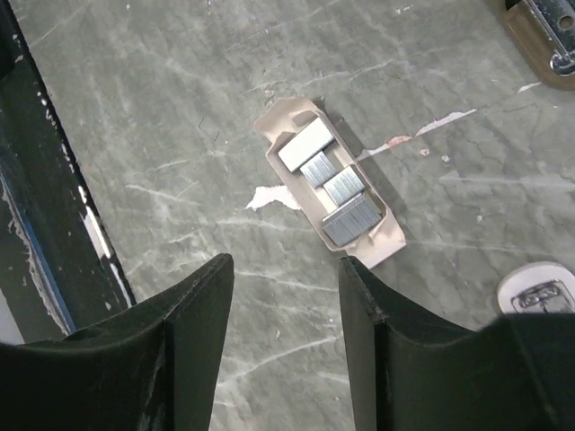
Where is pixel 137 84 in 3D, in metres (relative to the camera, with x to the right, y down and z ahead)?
(-0.084, -0.073, 0.219)

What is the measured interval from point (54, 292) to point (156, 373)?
0.247m

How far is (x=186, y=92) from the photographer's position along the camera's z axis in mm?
207

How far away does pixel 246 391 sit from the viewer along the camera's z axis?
229 millimetres

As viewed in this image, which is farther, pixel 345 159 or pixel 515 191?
pixel 345 159

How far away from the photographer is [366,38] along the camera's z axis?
166 mm

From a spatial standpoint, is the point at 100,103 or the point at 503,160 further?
the point at 100,103

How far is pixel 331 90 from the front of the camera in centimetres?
17.6

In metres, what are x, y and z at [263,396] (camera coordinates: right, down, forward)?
(-0.014, 0.104, 0.225)

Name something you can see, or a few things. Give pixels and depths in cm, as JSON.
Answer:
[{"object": "staples", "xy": [331, 185], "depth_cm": 17.9}]

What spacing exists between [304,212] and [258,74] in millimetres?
70

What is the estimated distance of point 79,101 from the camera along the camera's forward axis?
23.8cm

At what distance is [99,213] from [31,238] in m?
0.064

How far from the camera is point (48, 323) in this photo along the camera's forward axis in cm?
28.3

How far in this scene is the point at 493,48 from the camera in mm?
147

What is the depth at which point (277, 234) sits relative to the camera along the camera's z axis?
0.201 m

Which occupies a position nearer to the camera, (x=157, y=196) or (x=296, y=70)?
(x=296, y=70)
